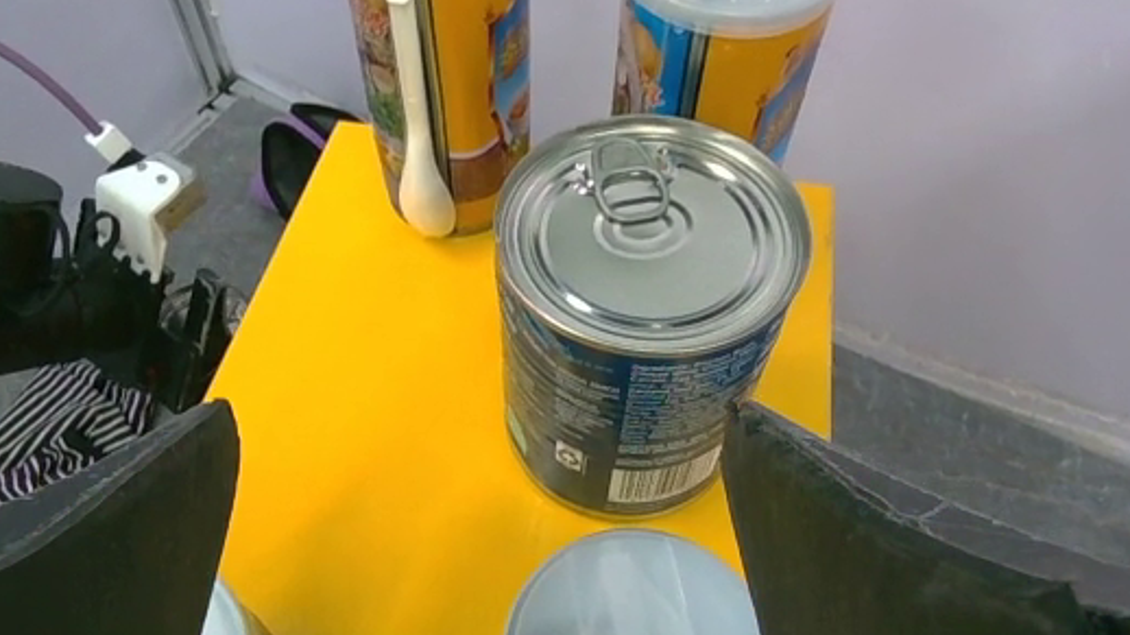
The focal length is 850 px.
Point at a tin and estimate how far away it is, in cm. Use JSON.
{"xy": [653, 241], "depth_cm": 23.6}
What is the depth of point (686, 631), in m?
0.210
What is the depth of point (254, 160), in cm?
91.3
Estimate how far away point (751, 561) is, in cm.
13.3
